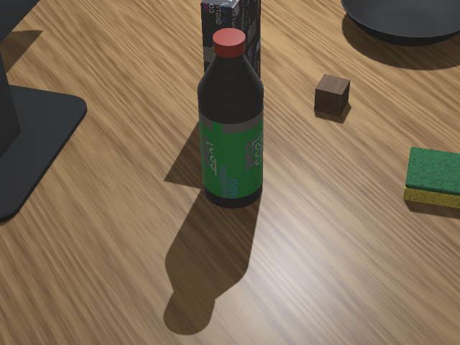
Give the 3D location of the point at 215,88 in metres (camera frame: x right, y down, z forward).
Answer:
(-0.014, -0.078, 0.725)

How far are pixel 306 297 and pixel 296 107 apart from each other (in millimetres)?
291

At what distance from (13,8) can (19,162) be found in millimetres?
179

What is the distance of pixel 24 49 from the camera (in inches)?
41.30

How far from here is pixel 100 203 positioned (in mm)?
825

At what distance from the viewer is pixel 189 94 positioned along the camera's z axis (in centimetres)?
96.5

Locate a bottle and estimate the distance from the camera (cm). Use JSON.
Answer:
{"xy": [231, 124], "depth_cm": 73.9}

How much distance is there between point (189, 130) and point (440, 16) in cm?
41.2

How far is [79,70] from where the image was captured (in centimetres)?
101.0

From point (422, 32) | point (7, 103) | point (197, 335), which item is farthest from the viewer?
point (422, 32)

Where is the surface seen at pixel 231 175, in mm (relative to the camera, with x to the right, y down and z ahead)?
(2, 3, 783)

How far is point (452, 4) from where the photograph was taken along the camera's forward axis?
3.519 ft

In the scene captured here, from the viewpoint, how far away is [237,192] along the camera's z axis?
0.799 meters

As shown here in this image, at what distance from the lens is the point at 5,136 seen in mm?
870

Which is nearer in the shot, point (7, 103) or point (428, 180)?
point (428, 180)

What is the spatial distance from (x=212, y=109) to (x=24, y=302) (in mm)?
253

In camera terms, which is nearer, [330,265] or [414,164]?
[330,265]

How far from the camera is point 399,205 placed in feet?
2.665
